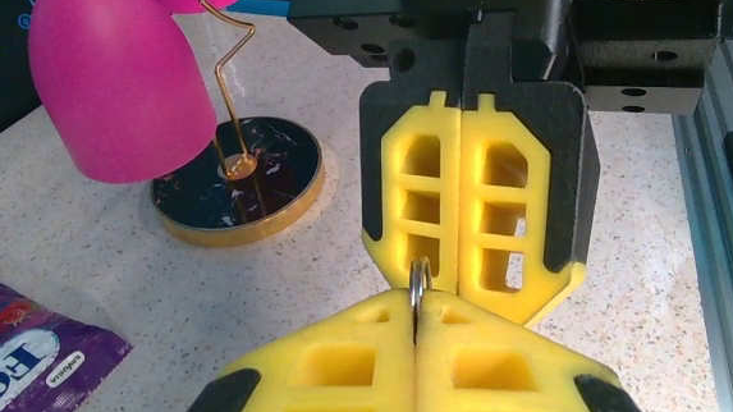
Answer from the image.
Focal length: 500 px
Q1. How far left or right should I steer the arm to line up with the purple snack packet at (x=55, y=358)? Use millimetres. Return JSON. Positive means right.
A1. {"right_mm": -233}

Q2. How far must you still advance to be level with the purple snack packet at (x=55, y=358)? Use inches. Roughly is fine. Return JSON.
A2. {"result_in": 6}

